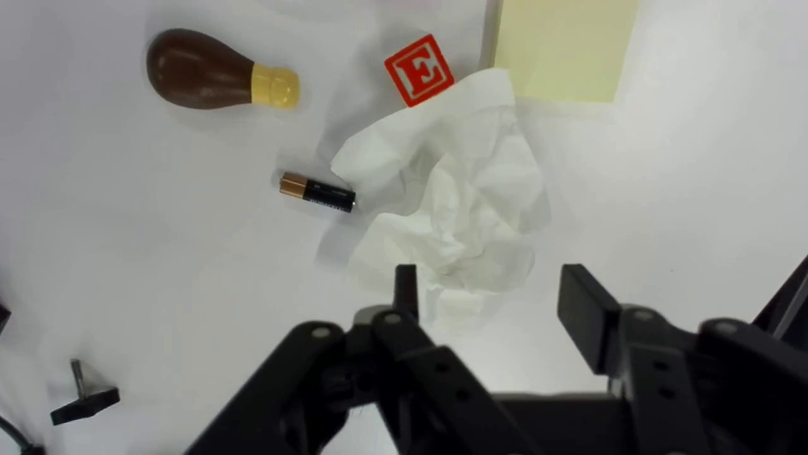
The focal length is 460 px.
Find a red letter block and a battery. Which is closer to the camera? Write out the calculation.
Red letter block: at (420, 71), depth ≈ 24.7 cm
Battery: at (319, 191), depth ≈ 29.2 cm
Comparison: 24.7 < 29.2
Closer: red letter block
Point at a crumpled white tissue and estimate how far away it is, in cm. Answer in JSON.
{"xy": [467, 208], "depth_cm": 30.7}
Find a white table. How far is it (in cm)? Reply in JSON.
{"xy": [207, 279], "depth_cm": 33.2}
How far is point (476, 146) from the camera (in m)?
0.289
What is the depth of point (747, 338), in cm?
11.2
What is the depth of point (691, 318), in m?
0.366
